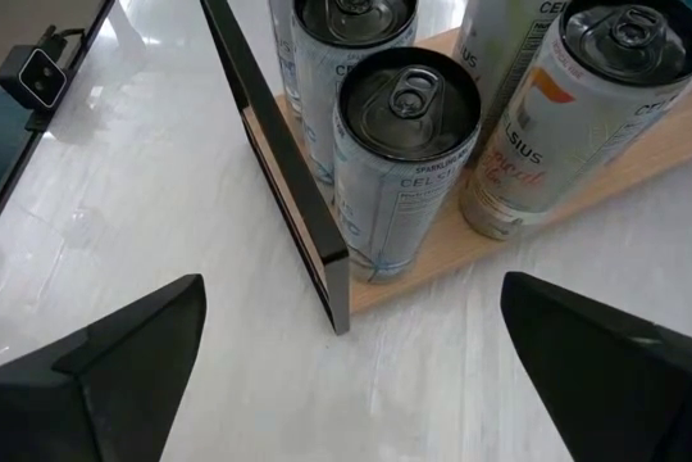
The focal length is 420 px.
closer object to fingertips the white canned beverage seen at x=346, y=30 vs the light wooden board seen at x=691, y=130 ... The white canned beverage
planar end effector move to the can seen at x=409, y=104 ... Right: 2.5 centimetres; up: 4.6 centimetres
gripper approach offset of the can seen at x=409, y=104 ... 6.9 centimetres
